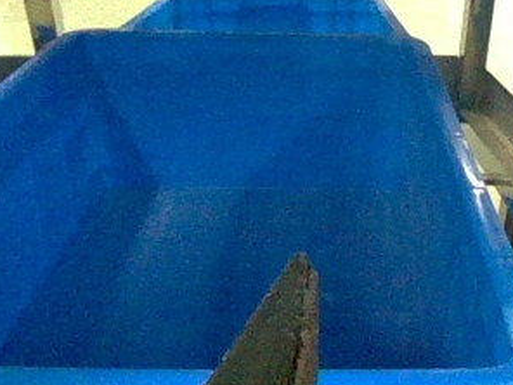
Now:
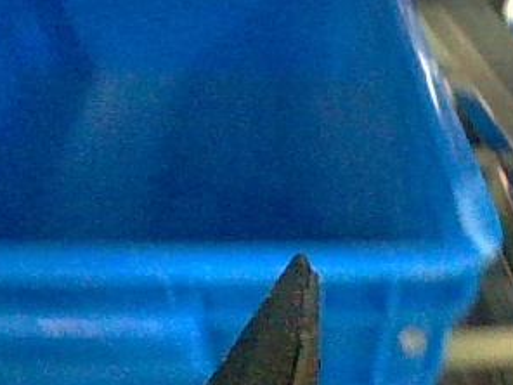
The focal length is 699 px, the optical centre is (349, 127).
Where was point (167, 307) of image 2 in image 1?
out of view
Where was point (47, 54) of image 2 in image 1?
[112, 174]
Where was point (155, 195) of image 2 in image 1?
[211, 311]
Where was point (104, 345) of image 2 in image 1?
out of view
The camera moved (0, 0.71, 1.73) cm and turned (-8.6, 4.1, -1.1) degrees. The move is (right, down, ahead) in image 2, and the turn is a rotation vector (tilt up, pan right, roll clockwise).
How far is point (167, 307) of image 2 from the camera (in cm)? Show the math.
Match in image 1: out of view, so can't triangulate
Depth ≈ 23.9 cm
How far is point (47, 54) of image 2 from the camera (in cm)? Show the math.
Match in image 1: (112, 174)
Lens distortion: small
Corrected for the turn = (112, 174) rotated by (8.6, -4.1, 1.1) degrees = (54, 63)
Shift in y = 63 − 54 = 9 px, too small to triangulate
Depth ≈ 63.4 cm
